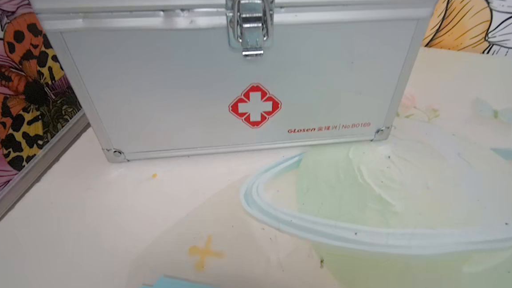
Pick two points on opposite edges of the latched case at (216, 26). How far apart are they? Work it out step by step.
Physical size ≈ 23.4 cm
Opposite edges: (44, 26), (427, 26)
Apparent size = 427 - 44 = 383 px
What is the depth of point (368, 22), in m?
0.192
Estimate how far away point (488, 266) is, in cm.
19.4
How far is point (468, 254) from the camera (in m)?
0.199
